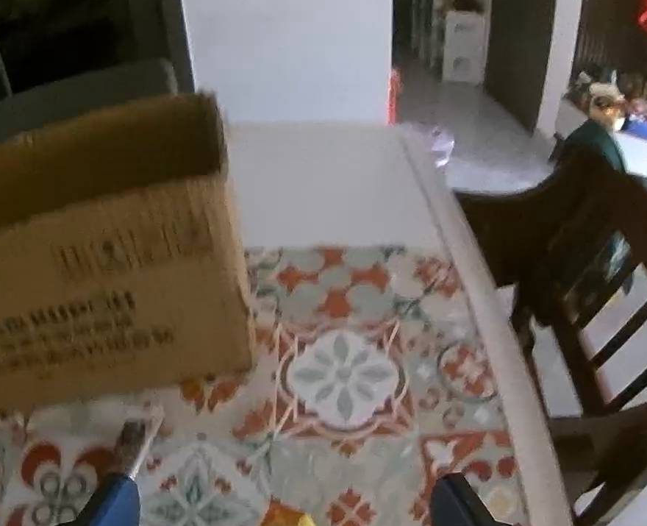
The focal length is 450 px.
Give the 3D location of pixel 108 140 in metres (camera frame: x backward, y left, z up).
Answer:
(-0.304, 0.156, 0.098)

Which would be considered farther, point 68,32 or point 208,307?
point 68,32

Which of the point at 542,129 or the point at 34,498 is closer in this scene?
the point at 34,498

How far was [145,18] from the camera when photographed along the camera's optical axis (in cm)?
128.4

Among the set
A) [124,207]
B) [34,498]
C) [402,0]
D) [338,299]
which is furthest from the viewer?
[402,0]

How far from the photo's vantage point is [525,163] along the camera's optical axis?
2.214 m

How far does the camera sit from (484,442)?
0.837 feet

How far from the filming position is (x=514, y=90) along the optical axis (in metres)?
2.707

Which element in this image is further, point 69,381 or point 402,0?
point 402,0

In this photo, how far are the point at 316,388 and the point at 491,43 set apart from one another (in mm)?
3415

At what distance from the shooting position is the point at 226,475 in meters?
0.238

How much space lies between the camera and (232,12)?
3.804ft

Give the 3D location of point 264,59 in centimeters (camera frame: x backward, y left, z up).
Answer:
(-126.5, 16.2, 62.1)

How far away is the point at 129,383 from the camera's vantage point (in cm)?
27.2

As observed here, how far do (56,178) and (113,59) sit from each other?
4.750 ft

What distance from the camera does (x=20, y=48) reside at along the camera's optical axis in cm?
132.3

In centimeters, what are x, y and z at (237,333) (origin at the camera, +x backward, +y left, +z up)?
(-26.8, 5.2, -4.2)

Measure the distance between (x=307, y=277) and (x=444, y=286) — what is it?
0.112 meters

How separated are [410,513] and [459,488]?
0.154 m

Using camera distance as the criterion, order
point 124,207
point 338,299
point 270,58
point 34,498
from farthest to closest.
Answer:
1. point 270,58
2. point 338,299
3. point 34,498
4. point 124,207

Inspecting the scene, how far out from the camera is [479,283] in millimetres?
367

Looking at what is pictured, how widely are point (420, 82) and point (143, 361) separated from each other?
3397 millimetres

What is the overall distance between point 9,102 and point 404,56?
151.79 inches
